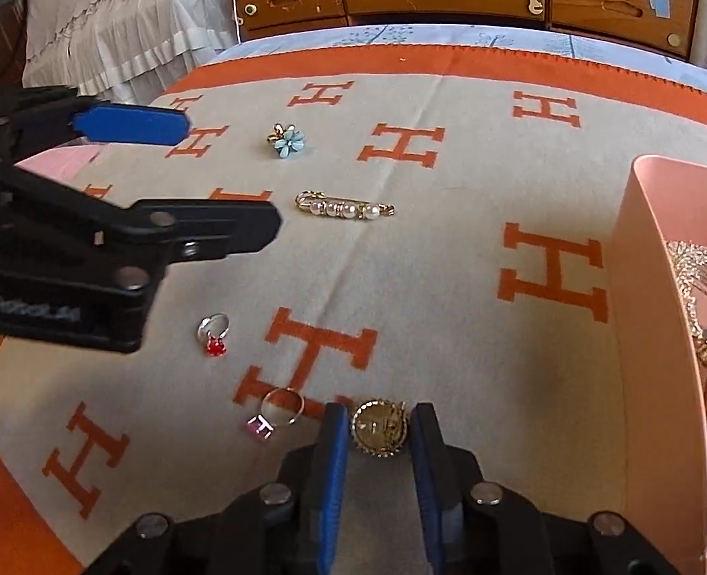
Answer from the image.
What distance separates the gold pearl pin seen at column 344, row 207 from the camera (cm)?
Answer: Around 20.3 cm.
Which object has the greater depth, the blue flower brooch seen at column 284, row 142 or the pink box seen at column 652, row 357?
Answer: I'd go with the blue flower brooch.
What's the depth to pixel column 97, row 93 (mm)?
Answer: 1253 mm from the camera.
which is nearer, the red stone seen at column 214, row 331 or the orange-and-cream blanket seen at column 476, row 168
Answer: I'd say the red stone.
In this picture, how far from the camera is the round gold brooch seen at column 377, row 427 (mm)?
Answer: The depth is 125 mm.
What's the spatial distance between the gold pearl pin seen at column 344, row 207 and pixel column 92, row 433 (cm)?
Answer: It comes to 16.5 cm.
